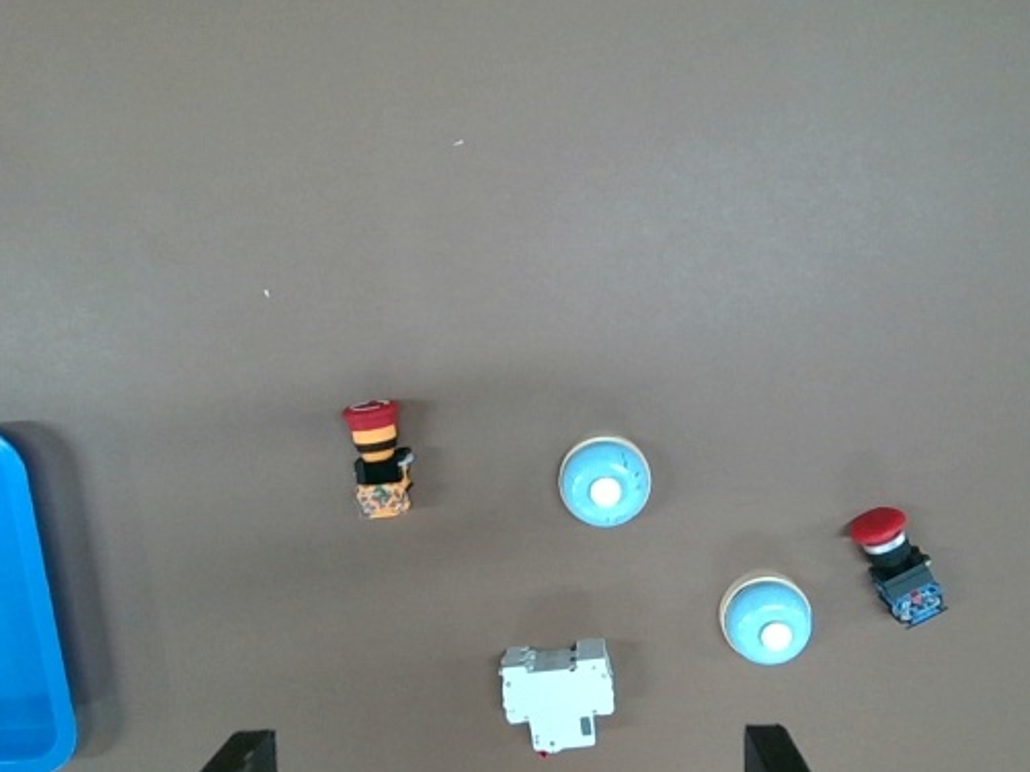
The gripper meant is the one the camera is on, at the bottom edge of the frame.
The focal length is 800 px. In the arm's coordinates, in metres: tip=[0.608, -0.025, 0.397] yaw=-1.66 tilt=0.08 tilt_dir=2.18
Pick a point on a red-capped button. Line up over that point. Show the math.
Red-capped button: pixel (875, 526)
Where the gripper would land: (574, 444)
Error right in the image: about 0.206 m
Error up in the image: about -0.057 m
Image right, in the arm's axes = (cos(yaw), sin(yaw)) = (cos(-1.66), sin(-1.66)) = (-0.089, -0.996)
Image up, in the arm's axes = (-sin(yaw), cos(yaw)) = (0.996, -0.089)
Move = error right * image right + error up * image up = 0.206 * (-0.089, -0.996) + (-0.057) * (0.996, -0.089) = (-0.075, -0.200) m
New position = tip + move = (0.608, -0.025) + (-0.075, -0.200) = (0.533, -0.225) m
Distance to move = sqrt((-0.075)^2 + (-0.200)^2) = 0.214 m
Lined up before moving (within 0.02 m)? 0.214 >= 0.02, so no
